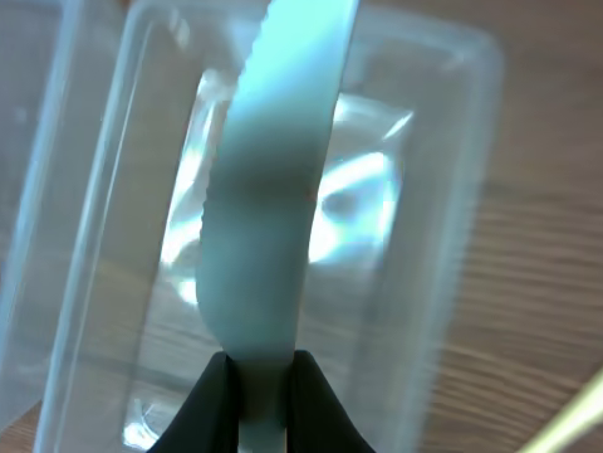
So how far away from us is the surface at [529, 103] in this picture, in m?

0.289

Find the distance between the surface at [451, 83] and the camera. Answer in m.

0.288

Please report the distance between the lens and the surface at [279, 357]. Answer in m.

0.083

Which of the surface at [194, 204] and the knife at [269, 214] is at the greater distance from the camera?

surface at [194, 204]

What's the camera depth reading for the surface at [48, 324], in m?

0.296

